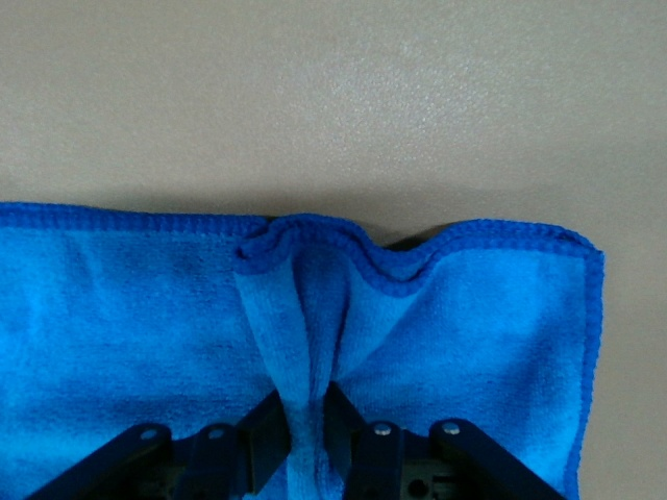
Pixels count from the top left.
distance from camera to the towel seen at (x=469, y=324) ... 14 centimeters
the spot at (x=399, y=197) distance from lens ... 13 centimeters
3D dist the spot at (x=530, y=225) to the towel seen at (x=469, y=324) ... 4 centimeters
